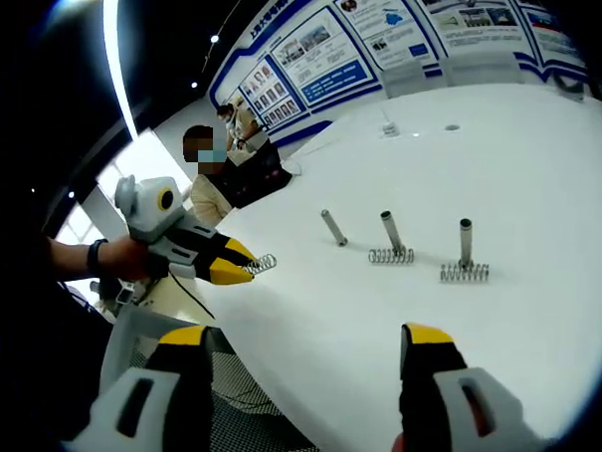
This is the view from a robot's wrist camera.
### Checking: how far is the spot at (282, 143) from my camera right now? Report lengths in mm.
3641

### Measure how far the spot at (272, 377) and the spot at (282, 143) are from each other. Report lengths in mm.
3855

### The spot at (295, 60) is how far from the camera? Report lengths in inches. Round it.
82

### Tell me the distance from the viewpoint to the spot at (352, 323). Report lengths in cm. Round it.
19

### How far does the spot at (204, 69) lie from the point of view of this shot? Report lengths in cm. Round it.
303

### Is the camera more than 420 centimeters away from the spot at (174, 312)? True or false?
False.

